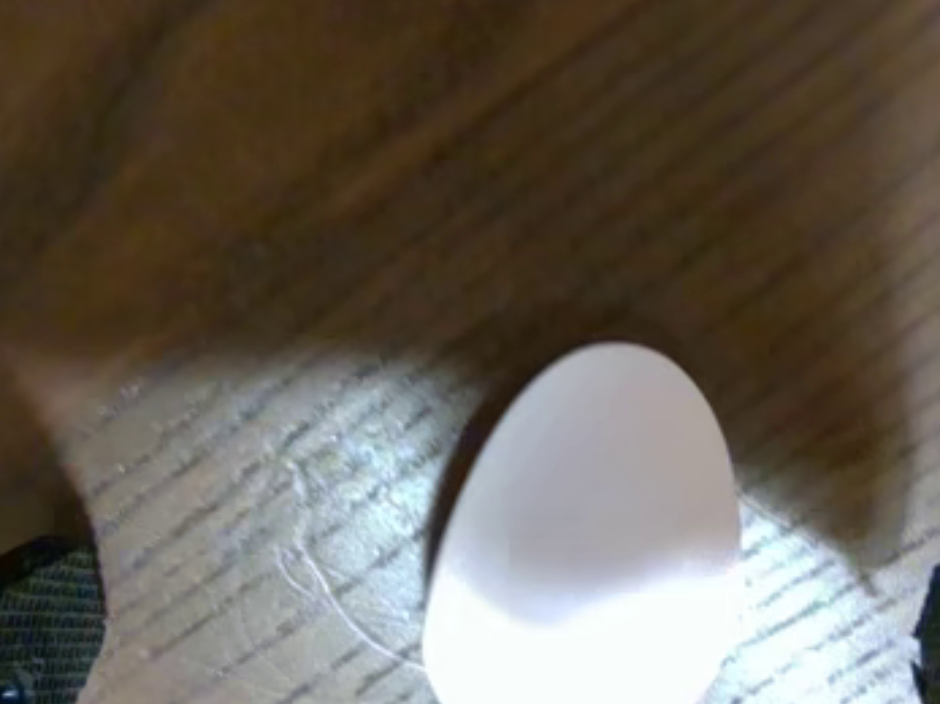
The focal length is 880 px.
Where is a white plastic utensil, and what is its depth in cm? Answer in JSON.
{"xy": [583, 575], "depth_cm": 9.5}
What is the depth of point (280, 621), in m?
0.102
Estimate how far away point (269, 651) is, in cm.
10.3
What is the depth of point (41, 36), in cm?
7.8
